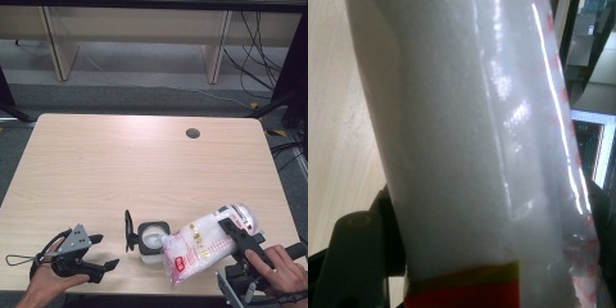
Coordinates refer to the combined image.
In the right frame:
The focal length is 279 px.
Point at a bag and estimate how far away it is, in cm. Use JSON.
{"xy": [472, 140], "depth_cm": 6.7}
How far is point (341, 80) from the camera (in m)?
0.24
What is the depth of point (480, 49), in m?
0.06
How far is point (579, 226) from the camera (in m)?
0.07
